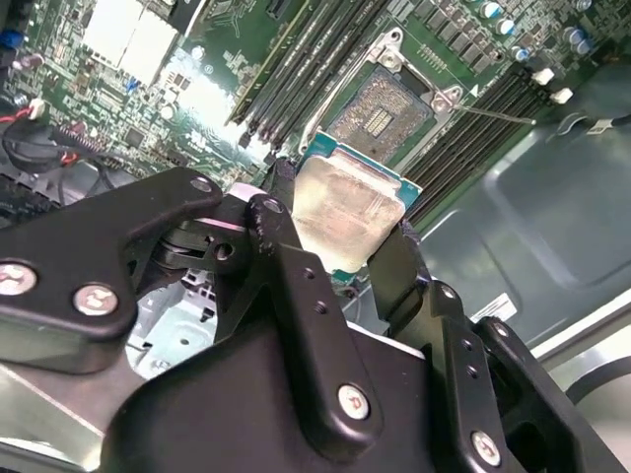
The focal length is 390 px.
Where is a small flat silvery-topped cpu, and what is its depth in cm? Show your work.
Pixel: (347, 209)
Opposite edges: (294, 182), (386, 236)
Apparent span = √((386 − 294)² + (236 − 182)²) = 107 px
Actual span ≈ 4.1 cm
Depth = focal length × actual span ÷ apparent span = 390 × 4.1 ÷ 107 = 14.9 cm
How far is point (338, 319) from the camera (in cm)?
7.7
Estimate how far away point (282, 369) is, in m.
0.070
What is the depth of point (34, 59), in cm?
24.8
